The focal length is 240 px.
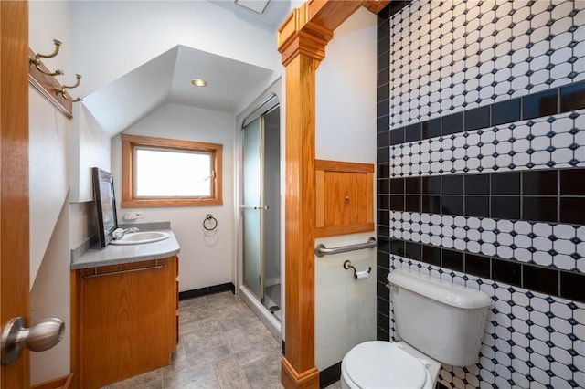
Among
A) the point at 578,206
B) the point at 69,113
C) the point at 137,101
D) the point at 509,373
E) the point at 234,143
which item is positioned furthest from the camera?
the point at 234,143

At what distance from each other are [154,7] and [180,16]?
16 cm

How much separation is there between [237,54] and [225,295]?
2498 mm

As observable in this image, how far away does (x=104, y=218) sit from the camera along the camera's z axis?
1.72 meters

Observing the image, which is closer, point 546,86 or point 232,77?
point 546,86

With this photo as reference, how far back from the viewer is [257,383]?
1518mm

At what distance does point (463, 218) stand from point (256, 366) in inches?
64.7

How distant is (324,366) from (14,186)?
5.54 ft

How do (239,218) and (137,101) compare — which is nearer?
(137,101)

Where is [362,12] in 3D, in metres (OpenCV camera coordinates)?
(0.49, -1.28, 1.66)

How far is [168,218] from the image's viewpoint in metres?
2.59

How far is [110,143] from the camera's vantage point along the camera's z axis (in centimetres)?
228

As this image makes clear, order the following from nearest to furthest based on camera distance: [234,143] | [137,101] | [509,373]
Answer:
[509,373] < [137,101] < [234,143]

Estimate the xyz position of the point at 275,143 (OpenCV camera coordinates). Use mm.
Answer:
(-174, -523, 2441)

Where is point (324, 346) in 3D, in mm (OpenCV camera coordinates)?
(198, 956, 1486)

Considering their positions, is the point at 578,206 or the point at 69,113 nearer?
the point at 578,206

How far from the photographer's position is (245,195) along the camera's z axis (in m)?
2.66

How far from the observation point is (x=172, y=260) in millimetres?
1668

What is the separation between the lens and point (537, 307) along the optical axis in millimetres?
1030

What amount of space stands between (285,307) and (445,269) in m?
0.97

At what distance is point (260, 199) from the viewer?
92.0 inches

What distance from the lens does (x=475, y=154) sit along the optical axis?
1.21 m

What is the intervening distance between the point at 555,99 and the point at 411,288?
1.04 metres
